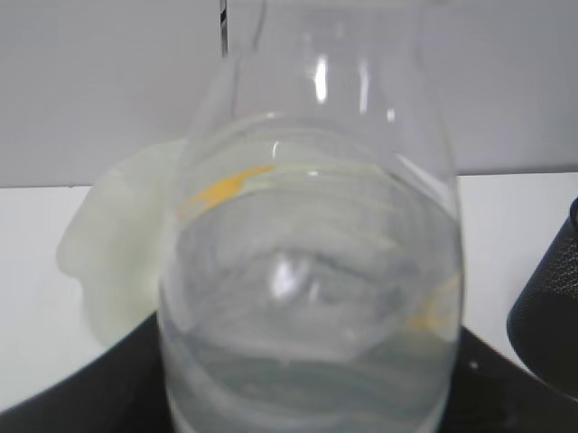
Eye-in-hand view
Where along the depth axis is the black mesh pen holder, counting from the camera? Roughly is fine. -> I'd say 10 inches.
